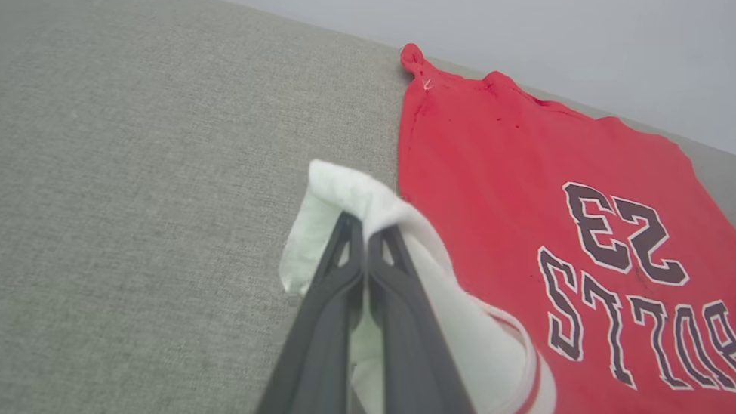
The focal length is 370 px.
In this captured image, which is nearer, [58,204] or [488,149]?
[58,204]

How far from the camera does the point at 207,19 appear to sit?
35.9cm

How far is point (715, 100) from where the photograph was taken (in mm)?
621

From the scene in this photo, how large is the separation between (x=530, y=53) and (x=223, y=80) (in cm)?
51.0

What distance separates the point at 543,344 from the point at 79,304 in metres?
0.230

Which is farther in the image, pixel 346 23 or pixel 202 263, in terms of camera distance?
pixel 346 23

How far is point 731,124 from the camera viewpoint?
0.654 metres

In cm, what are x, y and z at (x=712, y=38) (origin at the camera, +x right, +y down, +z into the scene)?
(56.2, -27.3, 54.4)

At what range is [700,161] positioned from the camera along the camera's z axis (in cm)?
42.1

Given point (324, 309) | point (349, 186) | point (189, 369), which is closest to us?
point (324, 309)

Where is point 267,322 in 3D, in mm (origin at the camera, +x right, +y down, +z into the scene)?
(-48, 54, 178)

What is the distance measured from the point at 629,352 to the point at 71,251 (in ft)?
0.998

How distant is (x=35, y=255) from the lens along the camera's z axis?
0.556 ft

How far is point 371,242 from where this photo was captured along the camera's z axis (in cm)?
8.6

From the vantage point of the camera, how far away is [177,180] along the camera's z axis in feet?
0.696

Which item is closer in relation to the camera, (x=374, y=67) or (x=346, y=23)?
(x=374, y=67)

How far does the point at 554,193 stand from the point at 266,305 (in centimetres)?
23.1

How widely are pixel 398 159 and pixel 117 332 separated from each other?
190 mm

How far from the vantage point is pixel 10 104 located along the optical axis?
0.727ft

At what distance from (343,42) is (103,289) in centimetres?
32.8

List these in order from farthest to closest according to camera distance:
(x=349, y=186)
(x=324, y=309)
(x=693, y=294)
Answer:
(x=693, y=294) → (x=349, y=186) → (x=324, y=309)

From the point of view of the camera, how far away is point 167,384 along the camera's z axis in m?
0.155

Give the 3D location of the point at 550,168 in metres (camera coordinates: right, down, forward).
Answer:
(0.157, -0.033, 0.309)
